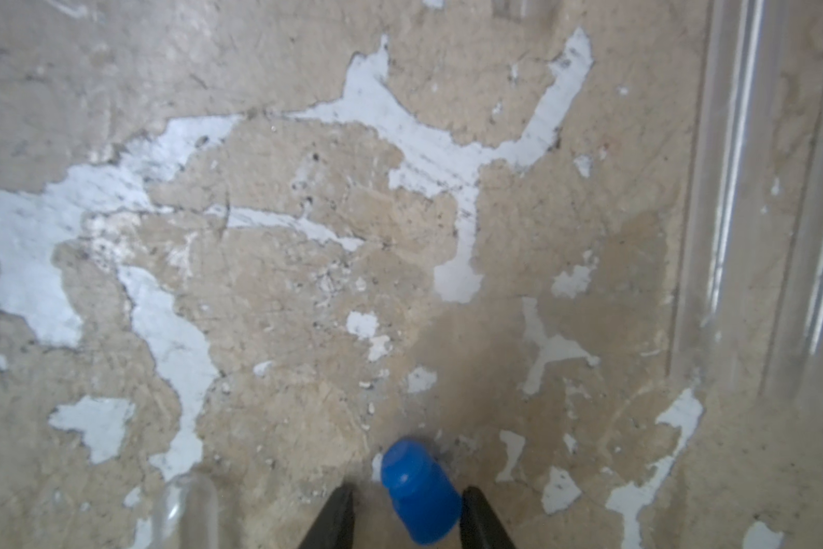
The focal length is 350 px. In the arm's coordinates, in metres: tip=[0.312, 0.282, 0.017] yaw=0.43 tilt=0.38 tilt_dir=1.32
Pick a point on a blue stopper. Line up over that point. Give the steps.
Blue stopper: pixel (426, 498)
Spot straight below the gripper: (407, 509)
Gap right in the picture ≈ 0.002 m
Gap up in the picture ≈ 0.010 m
Picture right, in the arm's axes = (cos(yaw), sin(yaw)) = (cos(0.43), sin(0.43)) = (0.909, 0.417)
Picture up, in the arm's axes = (-sin(yaw), cos(yaw)) = (-0.417, 0.909)
Move = gap right · picture right + gap up · picture up = 0.002 · (0.909, 0.417) + 0.010 · (-0.417, 0.909) = (-0.002, 0.010) m
Target = tip + move = (0.312, 0.282) + (-0.002, 0.010) = (0.310, 0.292) m
Length of the move = √((-0.002)² + 0.010²) = 0.010 m
Lined up before moving (within 0.02 m)? 0.010 < 0.02, so yes
